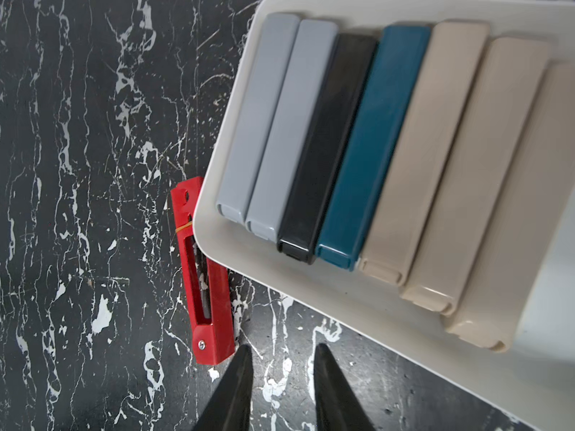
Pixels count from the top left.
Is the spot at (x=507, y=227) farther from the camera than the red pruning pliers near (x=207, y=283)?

nope

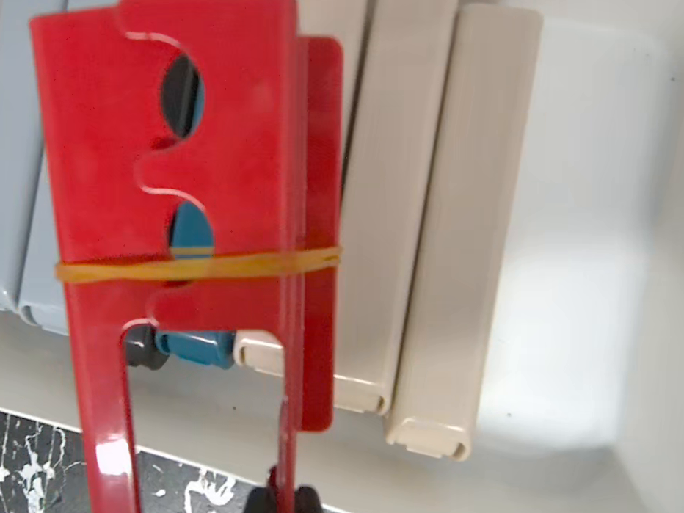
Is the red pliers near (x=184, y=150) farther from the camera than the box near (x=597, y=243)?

nope

